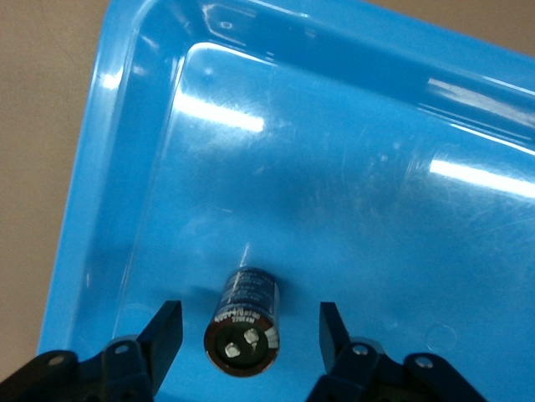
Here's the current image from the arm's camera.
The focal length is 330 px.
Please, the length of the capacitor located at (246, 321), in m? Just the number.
0.051
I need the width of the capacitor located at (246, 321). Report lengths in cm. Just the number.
2.7
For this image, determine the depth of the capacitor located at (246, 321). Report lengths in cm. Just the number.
12.6
